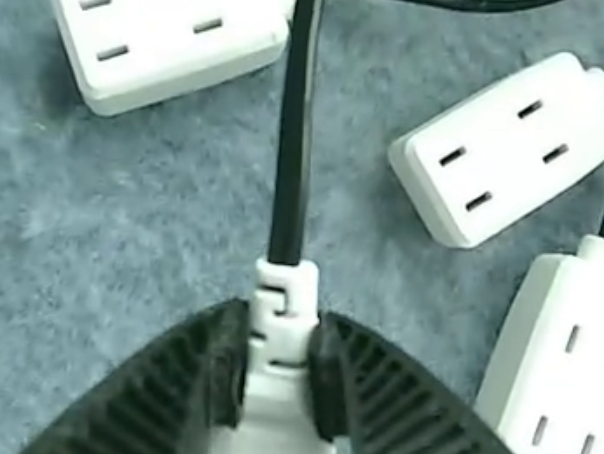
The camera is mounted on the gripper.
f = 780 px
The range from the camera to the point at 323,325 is 0.12 m.
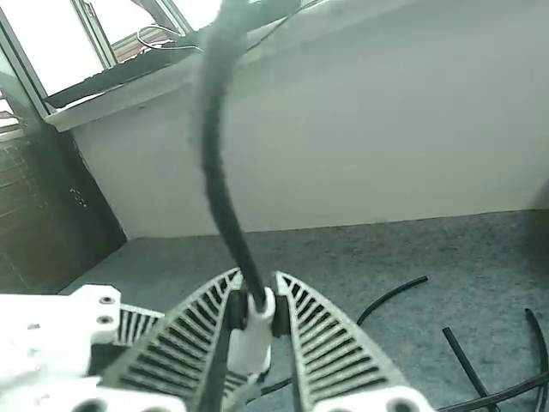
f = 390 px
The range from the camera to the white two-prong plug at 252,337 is 0.12 m.
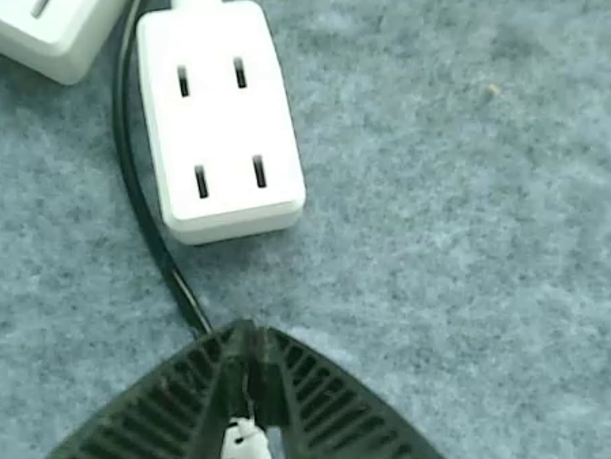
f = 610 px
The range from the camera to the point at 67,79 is 0.14 m.
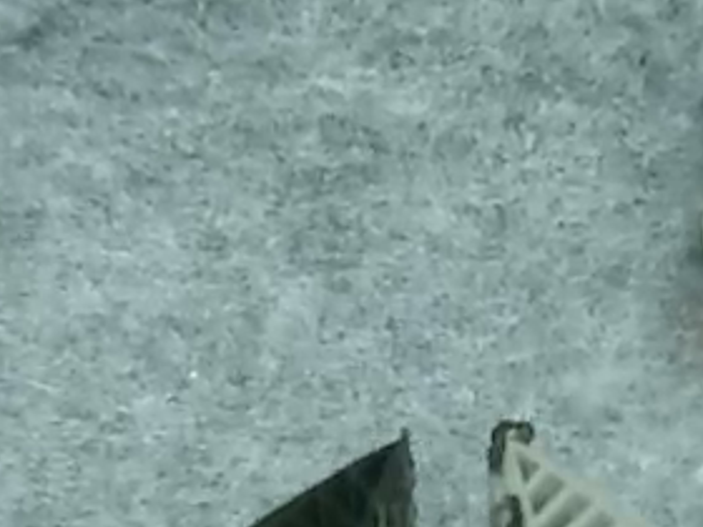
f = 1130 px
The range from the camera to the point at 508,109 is 0.14 m.
